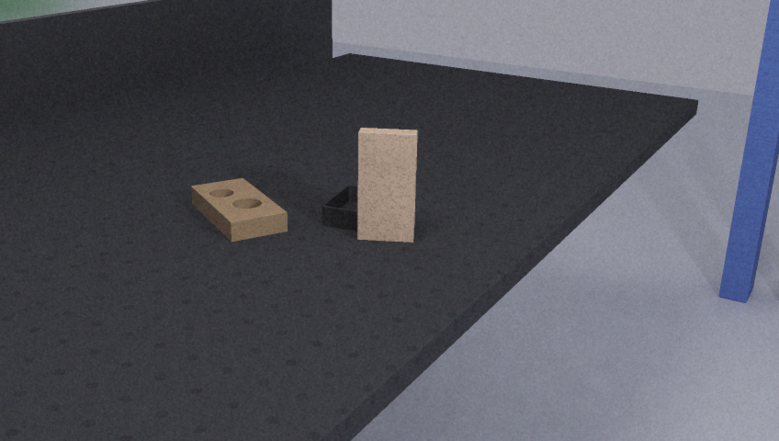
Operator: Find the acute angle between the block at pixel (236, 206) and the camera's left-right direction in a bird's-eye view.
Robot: 60°
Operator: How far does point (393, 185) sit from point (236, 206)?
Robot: 8.0 inches
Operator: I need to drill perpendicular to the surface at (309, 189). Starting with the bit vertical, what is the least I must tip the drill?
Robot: 0°
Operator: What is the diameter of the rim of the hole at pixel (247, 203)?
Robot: 1.4 inches
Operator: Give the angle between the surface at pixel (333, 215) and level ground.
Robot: 90°
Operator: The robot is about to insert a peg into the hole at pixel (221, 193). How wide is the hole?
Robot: 1.2 inches
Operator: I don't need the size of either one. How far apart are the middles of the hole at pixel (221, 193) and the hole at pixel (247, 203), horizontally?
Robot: 2.0 inches
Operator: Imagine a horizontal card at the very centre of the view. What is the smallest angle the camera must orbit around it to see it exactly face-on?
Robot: 69°
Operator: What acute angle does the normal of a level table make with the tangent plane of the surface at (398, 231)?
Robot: 0°
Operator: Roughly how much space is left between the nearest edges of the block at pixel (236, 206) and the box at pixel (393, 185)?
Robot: 3.3 inches
